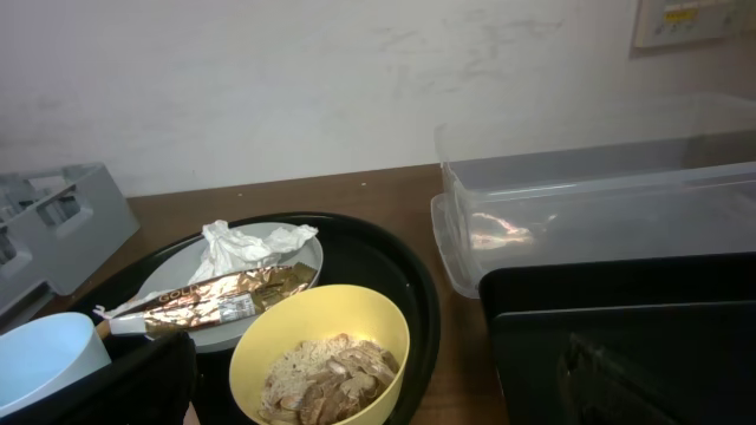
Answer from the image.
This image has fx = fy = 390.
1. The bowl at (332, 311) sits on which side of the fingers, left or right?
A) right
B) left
B
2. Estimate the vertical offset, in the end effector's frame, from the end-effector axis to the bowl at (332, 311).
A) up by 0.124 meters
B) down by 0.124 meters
B
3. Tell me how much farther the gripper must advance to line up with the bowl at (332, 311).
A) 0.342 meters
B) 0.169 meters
B
